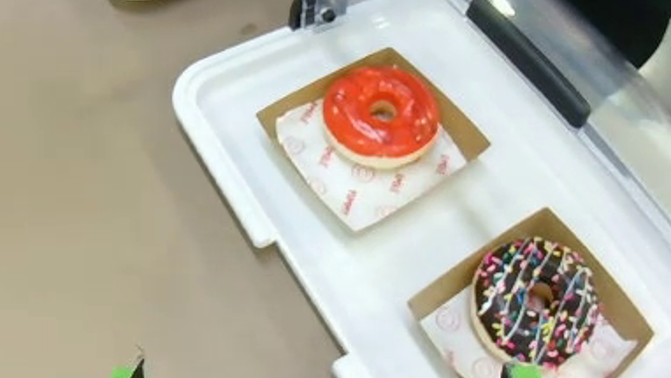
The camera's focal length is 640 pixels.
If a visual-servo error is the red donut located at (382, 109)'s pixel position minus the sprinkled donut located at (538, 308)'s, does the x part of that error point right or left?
Left.
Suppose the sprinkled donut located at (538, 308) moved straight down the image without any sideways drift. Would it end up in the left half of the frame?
No.
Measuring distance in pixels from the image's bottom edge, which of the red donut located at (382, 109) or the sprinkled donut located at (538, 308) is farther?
The red donut.
